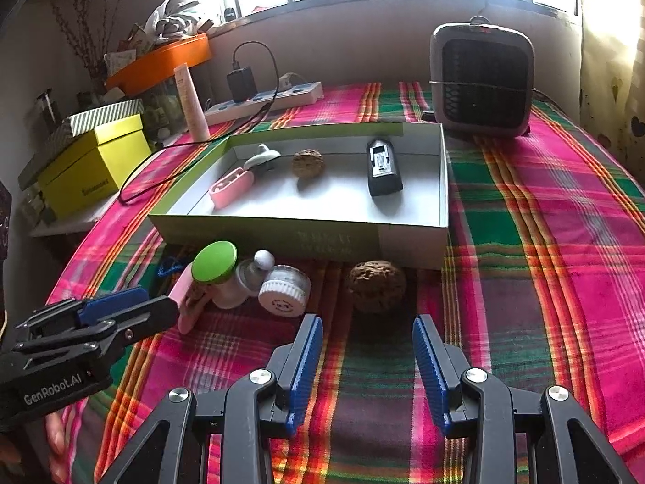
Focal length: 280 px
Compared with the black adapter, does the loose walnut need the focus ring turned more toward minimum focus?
Yes
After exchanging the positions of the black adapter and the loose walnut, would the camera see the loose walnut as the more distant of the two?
Yes
